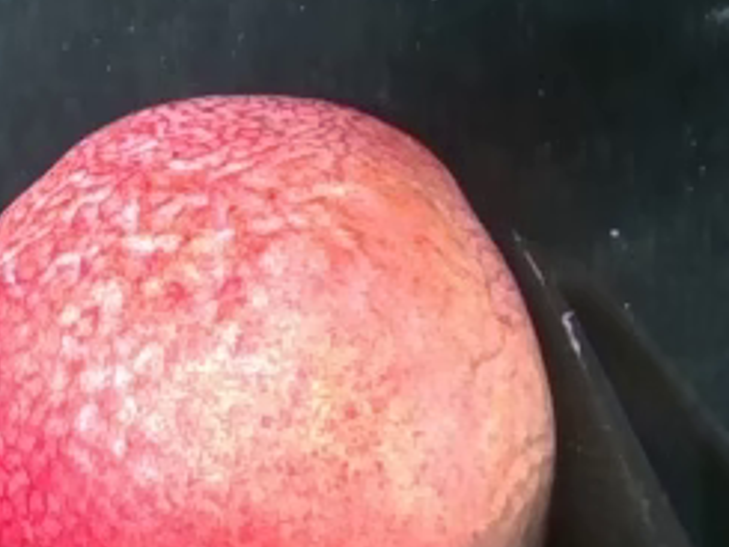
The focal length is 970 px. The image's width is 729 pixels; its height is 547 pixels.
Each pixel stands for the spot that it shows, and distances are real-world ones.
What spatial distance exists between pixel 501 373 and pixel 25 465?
48 millimetres

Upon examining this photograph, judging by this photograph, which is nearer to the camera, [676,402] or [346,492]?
[346,492]

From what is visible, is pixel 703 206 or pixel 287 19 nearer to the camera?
pixel 287 19

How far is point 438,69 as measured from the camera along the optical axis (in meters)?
0.125

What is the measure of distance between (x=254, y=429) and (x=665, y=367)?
0.051 meters

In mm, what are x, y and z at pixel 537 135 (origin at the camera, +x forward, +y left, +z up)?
(132, -21, 18)

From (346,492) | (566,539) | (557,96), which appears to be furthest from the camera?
(557,96)

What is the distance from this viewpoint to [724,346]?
158 mm

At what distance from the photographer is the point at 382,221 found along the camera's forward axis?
0.102 metres

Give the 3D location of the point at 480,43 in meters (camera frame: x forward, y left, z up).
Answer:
(0.124, -0.013, 0.028)

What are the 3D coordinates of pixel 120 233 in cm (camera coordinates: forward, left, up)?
(9.6, 2.5, 0.4)

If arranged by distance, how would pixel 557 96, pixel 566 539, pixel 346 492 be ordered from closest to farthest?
pixel 346 492, pixel 566 539, pixel 557 96

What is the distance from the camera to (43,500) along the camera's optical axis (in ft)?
0.281

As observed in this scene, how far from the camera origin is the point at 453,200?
115 mm

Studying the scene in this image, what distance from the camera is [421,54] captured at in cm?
12.3

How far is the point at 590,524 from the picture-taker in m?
0.106

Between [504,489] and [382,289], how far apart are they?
23 millimetres

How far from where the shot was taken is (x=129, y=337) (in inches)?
3.49

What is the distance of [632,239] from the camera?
0.473 ft

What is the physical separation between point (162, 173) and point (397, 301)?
0.029 m

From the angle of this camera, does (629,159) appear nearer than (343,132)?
No

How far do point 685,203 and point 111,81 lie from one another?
79 millimetres
